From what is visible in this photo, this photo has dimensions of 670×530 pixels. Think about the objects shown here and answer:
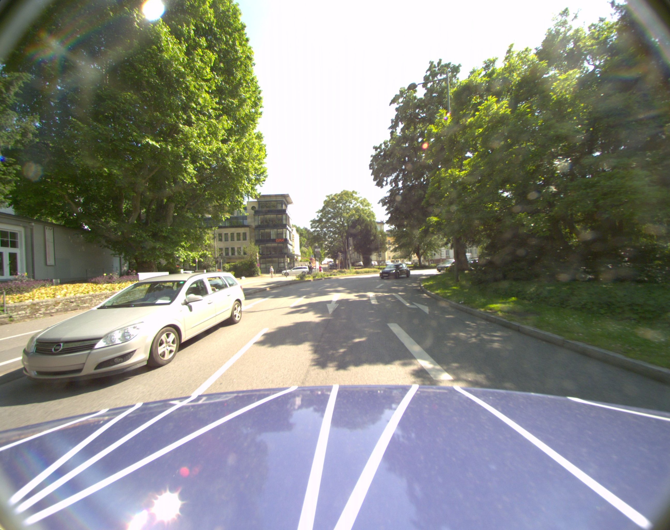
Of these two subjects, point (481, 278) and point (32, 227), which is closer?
point (481, 278)

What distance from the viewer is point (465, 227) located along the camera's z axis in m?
8.36

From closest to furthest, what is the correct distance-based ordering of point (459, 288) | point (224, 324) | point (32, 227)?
1. point (224, 324)
2. point (459, 288)
3. point (32, 227)

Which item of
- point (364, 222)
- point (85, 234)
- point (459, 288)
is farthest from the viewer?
point (364, 222)

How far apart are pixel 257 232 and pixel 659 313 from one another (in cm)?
5629

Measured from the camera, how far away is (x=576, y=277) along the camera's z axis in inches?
343

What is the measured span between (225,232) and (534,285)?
56.6 metres

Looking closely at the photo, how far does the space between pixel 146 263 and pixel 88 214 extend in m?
6.16

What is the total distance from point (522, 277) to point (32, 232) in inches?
1240

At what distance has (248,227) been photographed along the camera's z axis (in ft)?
178

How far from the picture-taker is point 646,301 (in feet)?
16.4

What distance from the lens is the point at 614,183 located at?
5183 millimetres

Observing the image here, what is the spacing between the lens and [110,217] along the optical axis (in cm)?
2119

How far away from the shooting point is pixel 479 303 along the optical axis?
784cm

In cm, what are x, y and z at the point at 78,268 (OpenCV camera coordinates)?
(-2351, 6, 2144)

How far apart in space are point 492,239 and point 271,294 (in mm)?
15042

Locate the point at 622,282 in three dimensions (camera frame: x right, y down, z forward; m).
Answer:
(9.24, 0.47, 7.60)

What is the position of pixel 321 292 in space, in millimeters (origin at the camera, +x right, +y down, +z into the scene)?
(-864, 1459, 13784)

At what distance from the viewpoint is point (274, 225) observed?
53.7 m

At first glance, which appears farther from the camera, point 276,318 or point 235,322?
point 276,318

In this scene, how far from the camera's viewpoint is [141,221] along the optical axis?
26.5m

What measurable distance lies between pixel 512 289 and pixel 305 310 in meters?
7.39

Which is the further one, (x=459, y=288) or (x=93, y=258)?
(x=93, y=258)
